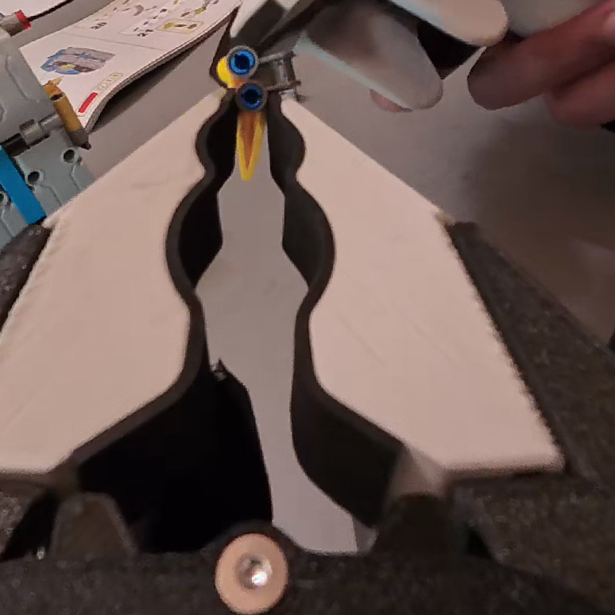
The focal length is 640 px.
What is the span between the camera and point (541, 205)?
0.852ft

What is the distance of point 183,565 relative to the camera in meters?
0.06

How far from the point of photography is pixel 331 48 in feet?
0.59

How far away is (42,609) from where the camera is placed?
0.06 meters

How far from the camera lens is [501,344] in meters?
0.08

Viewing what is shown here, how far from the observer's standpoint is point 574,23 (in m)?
0.19
